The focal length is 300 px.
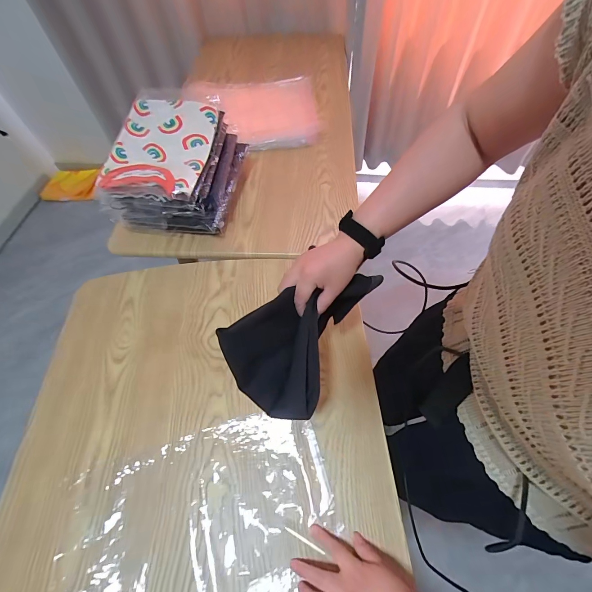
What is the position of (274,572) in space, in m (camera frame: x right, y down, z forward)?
(-0.028, 0.368, 0.401)

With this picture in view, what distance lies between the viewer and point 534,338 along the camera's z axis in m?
0.206

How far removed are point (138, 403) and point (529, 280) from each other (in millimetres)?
566

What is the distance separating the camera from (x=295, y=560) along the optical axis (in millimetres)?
405

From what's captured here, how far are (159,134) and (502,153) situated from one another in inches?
24.37

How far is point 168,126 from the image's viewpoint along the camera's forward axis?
63.6 centimetres

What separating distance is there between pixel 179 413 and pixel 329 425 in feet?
0.828

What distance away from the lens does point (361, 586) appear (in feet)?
1.184

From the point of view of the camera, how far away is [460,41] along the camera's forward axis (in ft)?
4.361

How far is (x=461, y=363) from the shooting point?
0.347 metres

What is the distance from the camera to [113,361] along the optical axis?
0.560 meters

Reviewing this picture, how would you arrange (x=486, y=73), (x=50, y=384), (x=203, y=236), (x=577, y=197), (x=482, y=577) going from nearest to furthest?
1. (x=577, y=197)
2. (x=50, y=384)
3. (x=203, y=236)
4. (x=482, y=577)
5. (x=486, y=73)

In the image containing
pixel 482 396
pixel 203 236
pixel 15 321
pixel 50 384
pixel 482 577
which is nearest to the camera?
pixel 482 396

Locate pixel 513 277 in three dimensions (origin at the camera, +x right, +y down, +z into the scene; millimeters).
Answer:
(166, -14, 230)

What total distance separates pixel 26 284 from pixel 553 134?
1974 millimetres

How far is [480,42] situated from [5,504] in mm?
1925

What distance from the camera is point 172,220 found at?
63.6 centimetres

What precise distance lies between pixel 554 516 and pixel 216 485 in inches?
16.19

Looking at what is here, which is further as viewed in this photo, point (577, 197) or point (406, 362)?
point (406, 362)

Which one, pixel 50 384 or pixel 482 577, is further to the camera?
pixel 482 577

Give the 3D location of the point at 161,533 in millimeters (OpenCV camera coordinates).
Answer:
(-192, 339, 430)

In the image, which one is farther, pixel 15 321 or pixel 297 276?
pixel 15 321

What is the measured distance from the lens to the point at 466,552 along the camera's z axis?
3.179ft
